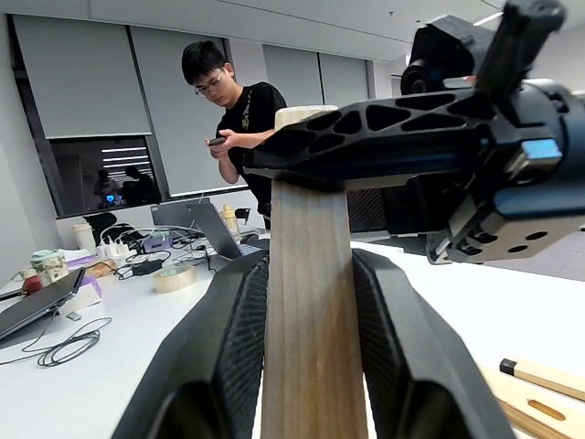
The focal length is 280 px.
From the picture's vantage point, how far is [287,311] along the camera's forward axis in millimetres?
84

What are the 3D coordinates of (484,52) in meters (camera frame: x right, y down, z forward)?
(0.074, -0.075, 0.112)

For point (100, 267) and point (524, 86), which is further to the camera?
point (100, 267)

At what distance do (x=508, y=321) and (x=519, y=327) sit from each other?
0.019m

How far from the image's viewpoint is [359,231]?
0.487ft

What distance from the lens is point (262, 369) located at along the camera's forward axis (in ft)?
0.258

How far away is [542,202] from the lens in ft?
0.266

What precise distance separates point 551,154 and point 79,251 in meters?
1.467

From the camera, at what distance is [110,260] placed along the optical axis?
107.6 cm

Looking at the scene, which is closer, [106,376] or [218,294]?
[218,294]

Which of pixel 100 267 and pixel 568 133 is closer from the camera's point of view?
pixel 568 133

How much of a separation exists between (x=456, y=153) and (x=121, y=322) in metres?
0.743

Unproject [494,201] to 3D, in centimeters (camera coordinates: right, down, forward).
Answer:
(5.7, -1.1, 8.3)

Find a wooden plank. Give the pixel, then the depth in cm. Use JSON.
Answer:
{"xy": [311, 275], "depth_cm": 8.9}

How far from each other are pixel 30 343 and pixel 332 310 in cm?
79.8

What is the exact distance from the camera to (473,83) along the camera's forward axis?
0.349ft

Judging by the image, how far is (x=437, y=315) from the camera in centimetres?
6.3

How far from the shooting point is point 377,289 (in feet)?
0.233
